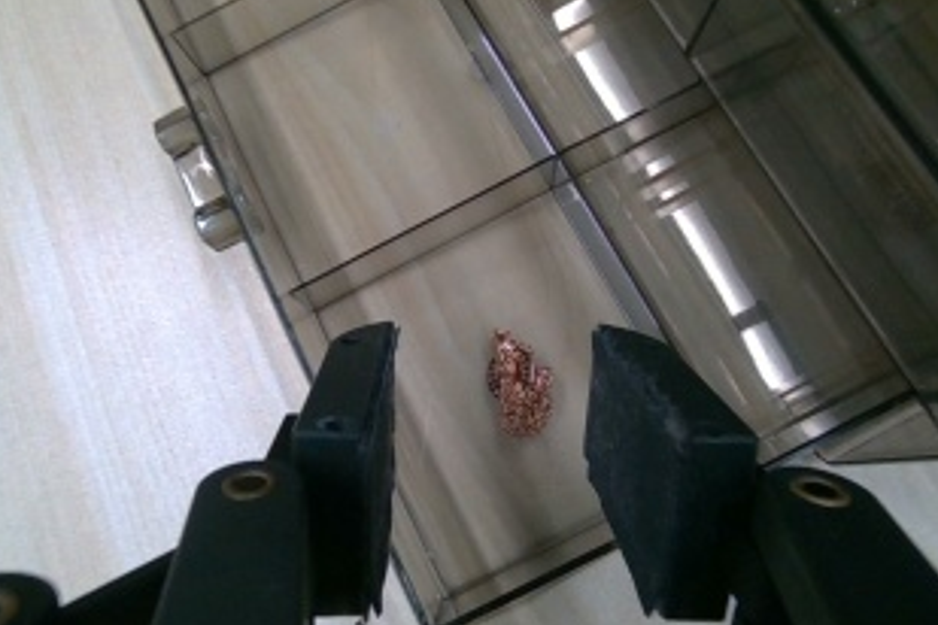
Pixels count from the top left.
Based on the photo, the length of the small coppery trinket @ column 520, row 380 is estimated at 2 cm.
